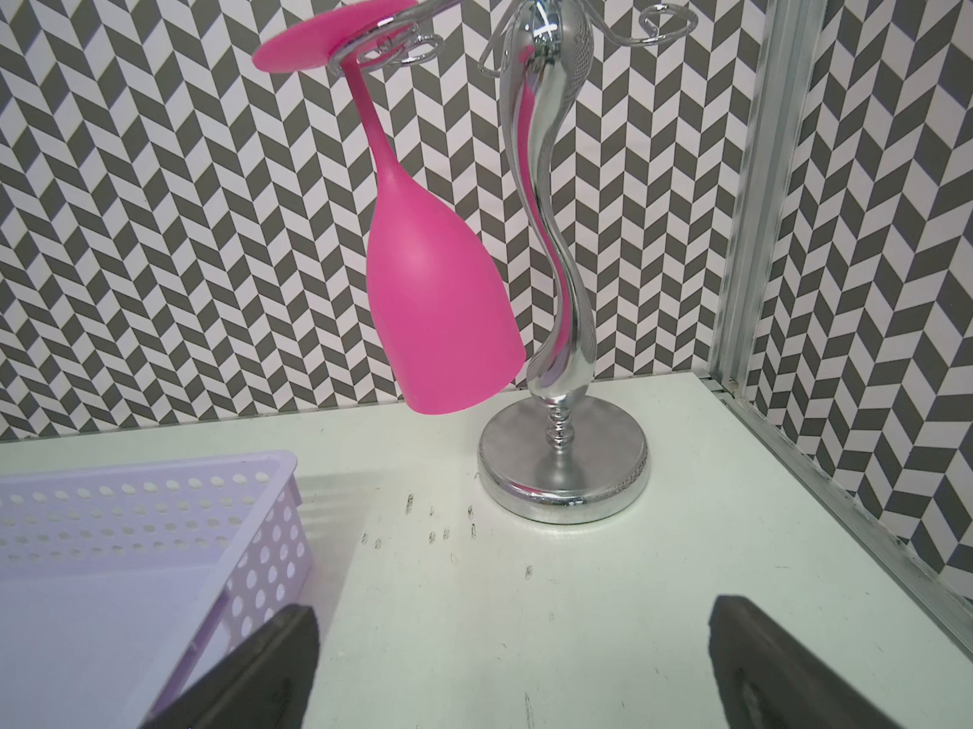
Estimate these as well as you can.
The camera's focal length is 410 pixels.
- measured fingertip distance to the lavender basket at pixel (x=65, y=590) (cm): 37
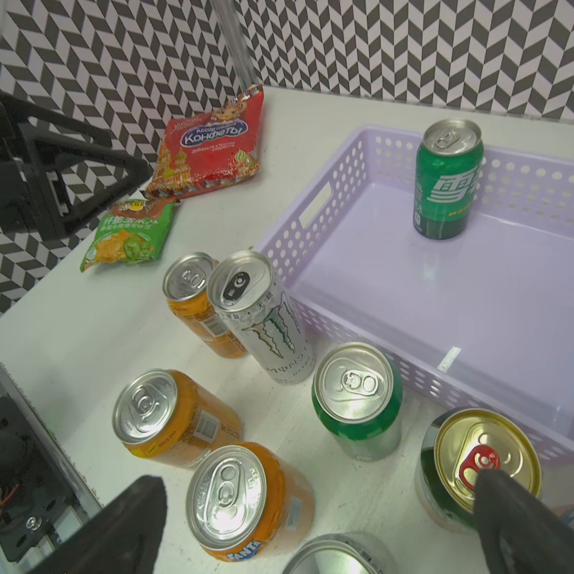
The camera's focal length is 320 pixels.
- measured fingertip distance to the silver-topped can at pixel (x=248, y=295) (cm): 15
